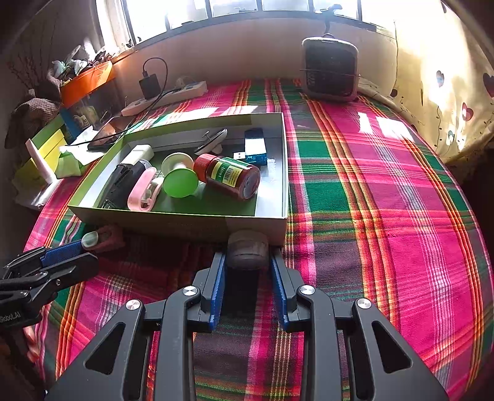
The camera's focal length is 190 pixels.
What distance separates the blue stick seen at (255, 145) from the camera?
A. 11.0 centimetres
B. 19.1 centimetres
B. 19.1 centimetres
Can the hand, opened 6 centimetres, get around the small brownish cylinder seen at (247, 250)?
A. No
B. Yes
B. Yes
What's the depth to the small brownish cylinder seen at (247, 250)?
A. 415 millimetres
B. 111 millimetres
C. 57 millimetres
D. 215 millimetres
B. 111 millimetres
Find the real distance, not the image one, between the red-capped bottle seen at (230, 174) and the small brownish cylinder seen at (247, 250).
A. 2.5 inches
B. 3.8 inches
A. 2.5 inches
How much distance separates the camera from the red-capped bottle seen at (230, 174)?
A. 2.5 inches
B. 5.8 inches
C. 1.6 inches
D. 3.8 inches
B. 5.8 inches
